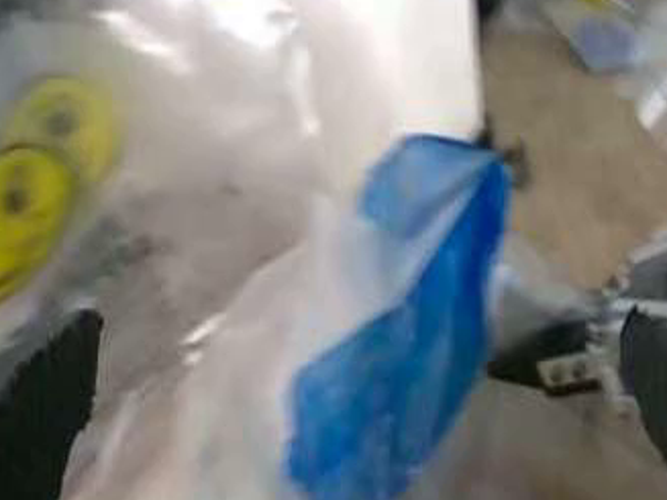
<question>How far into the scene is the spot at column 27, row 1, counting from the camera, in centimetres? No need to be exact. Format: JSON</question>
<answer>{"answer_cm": 35}</answer>
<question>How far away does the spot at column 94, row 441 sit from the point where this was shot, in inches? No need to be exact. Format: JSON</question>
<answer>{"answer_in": 17}</answer>
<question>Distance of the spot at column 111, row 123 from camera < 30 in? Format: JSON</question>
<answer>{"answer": true}</answer>
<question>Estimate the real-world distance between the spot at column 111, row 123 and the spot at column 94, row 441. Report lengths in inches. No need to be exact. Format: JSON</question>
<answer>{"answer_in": 6}</answer>
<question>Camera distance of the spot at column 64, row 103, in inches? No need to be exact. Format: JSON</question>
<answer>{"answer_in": 15}</answer>
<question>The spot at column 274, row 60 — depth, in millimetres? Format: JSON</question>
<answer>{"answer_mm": 376}</answer>
